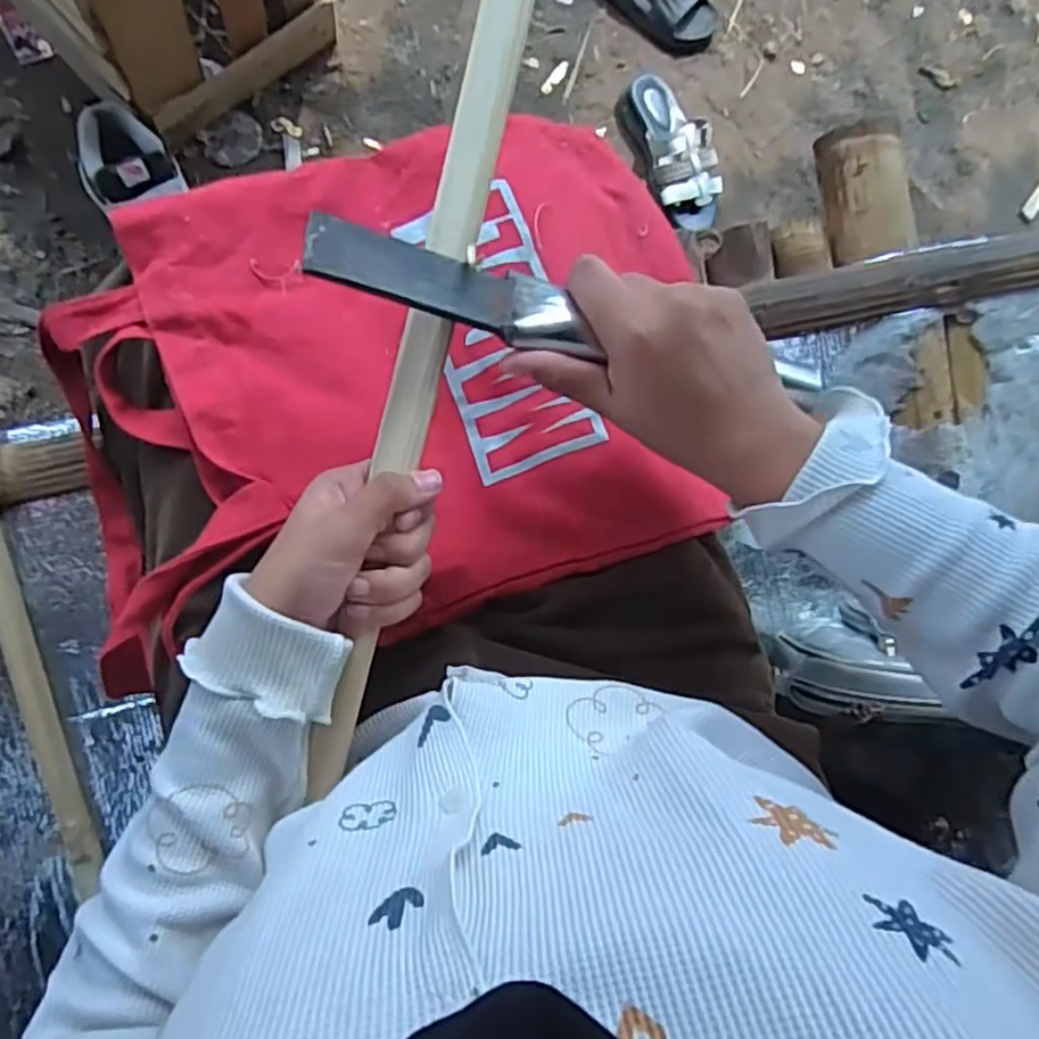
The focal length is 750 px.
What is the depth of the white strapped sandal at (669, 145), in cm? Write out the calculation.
Edges: (629, 84), (714, 224)
True span ~ 24.0 cm
Apparent span = sqrt((714 - 629)**2 + (224 - 84)**2) = 164 px
Distance from the camera = focal length * true span / apparent span = 750 * 24.0 / 164 = 109.8 cm
